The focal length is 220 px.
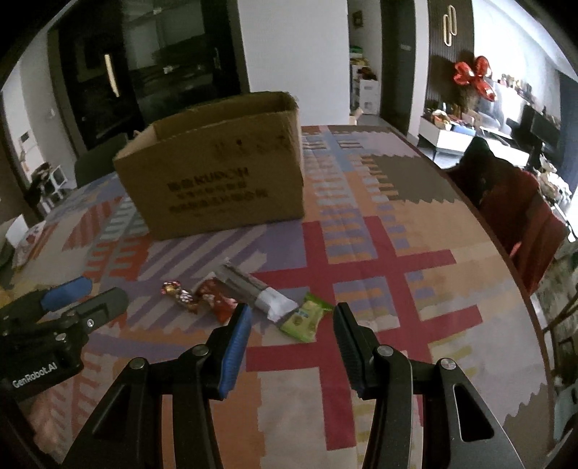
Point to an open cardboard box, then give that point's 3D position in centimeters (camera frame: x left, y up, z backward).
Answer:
(216, 180), at (8.8, 7.9, -24.0)

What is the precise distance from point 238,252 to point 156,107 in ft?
5.106

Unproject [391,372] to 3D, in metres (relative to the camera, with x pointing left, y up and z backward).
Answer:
(-0.034, -0.042, -0.062)

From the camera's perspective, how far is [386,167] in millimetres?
392

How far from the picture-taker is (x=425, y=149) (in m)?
1.973

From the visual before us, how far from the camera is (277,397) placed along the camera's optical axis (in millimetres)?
164

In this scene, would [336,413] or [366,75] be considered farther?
[366,75]

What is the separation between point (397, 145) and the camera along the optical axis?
47.0cm

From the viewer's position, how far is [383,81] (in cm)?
241.2

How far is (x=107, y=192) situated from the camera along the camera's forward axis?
47.9 centimetres

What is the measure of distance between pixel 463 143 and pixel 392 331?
8.230 ft

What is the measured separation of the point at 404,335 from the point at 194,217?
0.950 ft

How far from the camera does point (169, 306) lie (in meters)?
0.231

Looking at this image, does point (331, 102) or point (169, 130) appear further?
point (331, 102)

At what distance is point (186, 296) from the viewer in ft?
0.726

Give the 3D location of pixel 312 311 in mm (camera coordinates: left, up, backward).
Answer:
(-19, -60, -206)

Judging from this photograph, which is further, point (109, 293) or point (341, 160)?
point (341, 160)

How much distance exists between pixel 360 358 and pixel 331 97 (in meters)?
1.457
